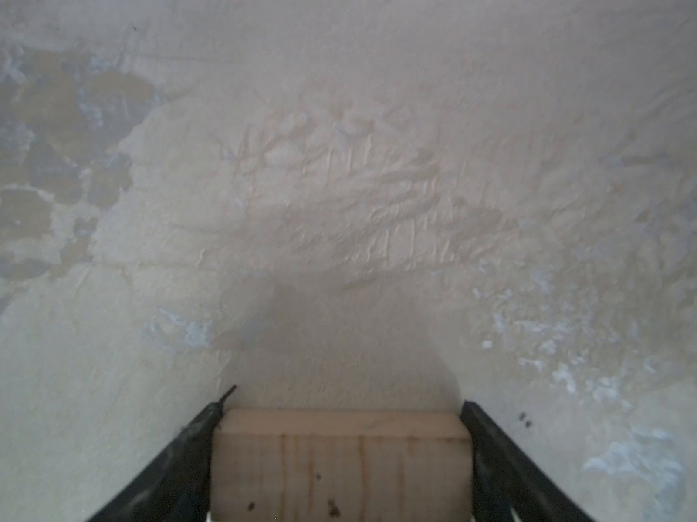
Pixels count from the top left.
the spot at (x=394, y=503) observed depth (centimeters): 7.5
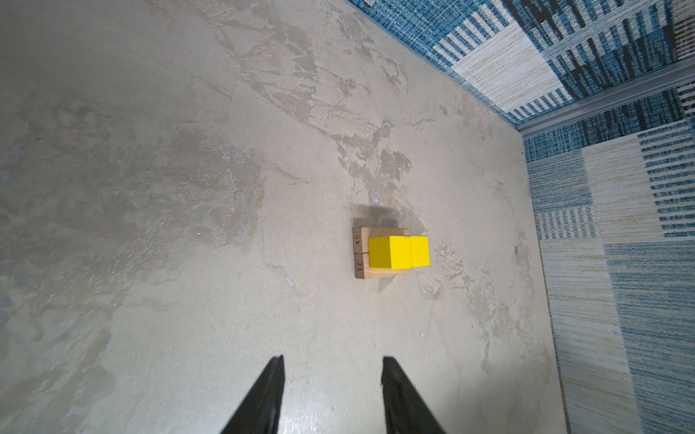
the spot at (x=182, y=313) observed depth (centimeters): 16.8
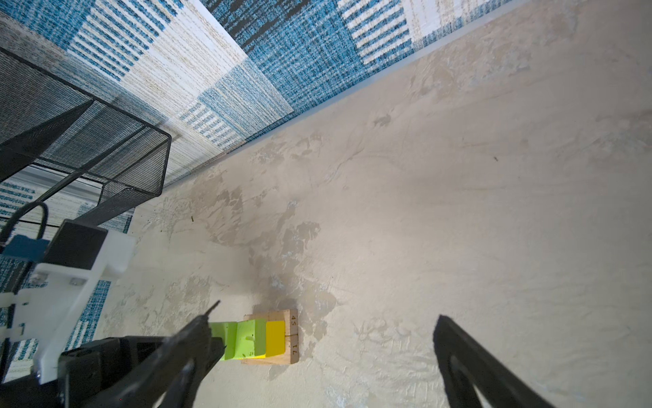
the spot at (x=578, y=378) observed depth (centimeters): 14.7
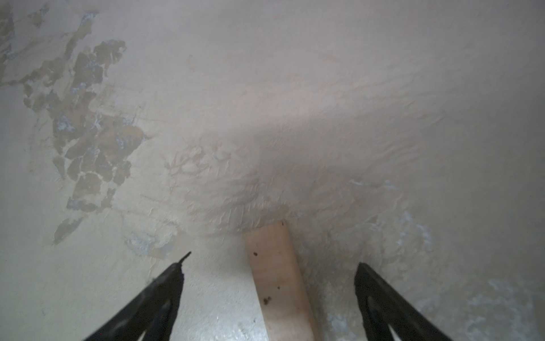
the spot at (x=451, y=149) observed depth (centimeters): 10.8
